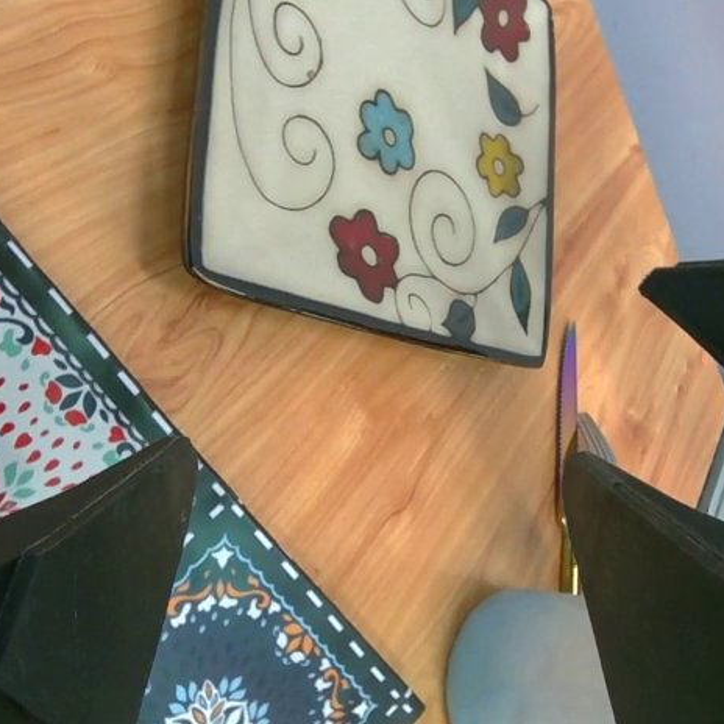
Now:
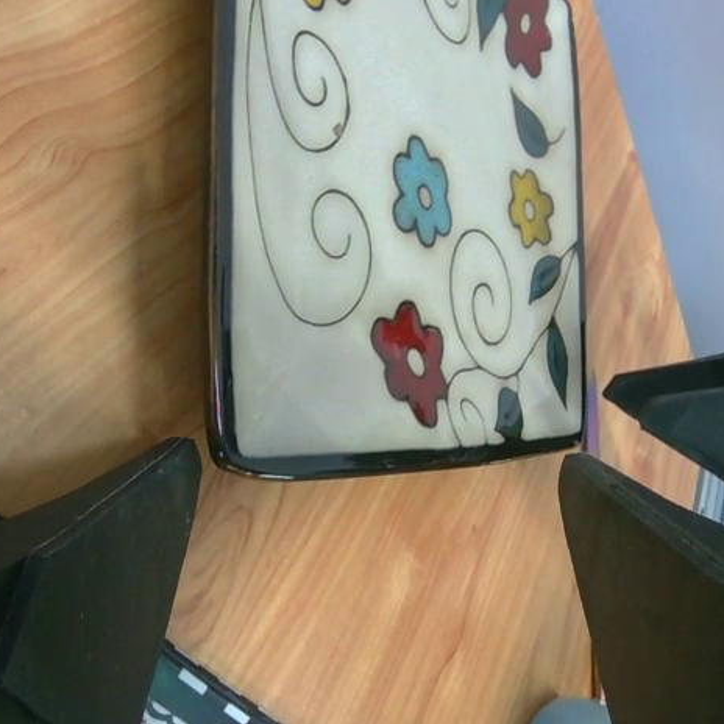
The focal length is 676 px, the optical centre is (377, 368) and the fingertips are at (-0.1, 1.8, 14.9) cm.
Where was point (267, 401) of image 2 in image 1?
[230, 241]
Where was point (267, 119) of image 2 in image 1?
[247, 56]
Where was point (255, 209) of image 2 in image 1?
[231, 114]
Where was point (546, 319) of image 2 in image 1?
[511, 258]
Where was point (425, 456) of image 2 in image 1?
[368, 318]
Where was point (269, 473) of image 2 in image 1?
[228, 286]
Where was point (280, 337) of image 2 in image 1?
[247, 204]
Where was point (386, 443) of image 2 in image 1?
[331, 300]
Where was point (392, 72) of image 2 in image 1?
[364, 40]
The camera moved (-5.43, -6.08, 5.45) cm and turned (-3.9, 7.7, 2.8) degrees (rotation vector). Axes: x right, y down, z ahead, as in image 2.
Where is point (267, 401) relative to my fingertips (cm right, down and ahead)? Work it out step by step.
In image 1: (230, 241)
Lens distortion: small
Without the rotation = (230, 241) rotated by (3.9, -7.7, -2.8) degrees = (121, 197)
Disparity in y = 197 − 401 = -204 px
Pixels from centre = 197 − 368 = -171 px
Depth = (focal length × move down − pixels from centre × move ahead) ÷ disparity = (676 × (-6.08) − (-171) × 5.45) ÷ (-204) = (-4110.08 − (-931.95)) ÷ (-204) = -3178.13 ÷ (-204) = 15.6 cm
Right of the camera = (x − centre x) × depth ÷ focal length = (267 − 377) × 15.6 ÷ 676 = -2.5 cm
Down from the camera = (y − centre y) × depth ÷ focal length = (401 − 368) × 15.6 ÷ 676 = 0.8 cm
From the fingertips = (right, down, depth) − fingertips = (-2.5, 0.8, 15.6) − (-0.1, 1.8, 14.9) = (-2.4, -1.0, 0.7) cm
Between the fingers? maybe
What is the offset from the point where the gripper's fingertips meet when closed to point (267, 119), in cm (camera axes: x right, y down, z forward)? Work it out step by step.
In image 1: (247, 56)
Lens distortion: small
Without the rotation = (247, 56) rotated by (3.9, -7.7, -2.8) degrees = (125, -6)
Disparity in x = 125 − 267 = -142 px
Pixels from centre = 125 − 377 = -252 px
Depth = (focal length × move right − pixels from centre × move ahead) ÷ disparity = (676 × (-5.43) − (-252) × 5.45) ÷ (-142) = (-3670.68 − (-1373.4)) ÷ (-142) = -2297.28 ÷ (-142) = 16.2 cm
Right of the camera = (x − centre x) × depth ÷ focal length = (267 − 377) × 16.2 ÷ 676 = -2.6 cm
Down from the camera = (y − centre y) × depth ÷ focal length = (119 − 368) × 16.2 ÷ 676 = -6.0 cm
From the fingertips = (right, down, depth) − fingertips = (-2.6, -6.0, 16.2) − (-0.1, 1.8, 14.9) = (-2.5, -7.8, 1.3) cm
Between the fingers? no
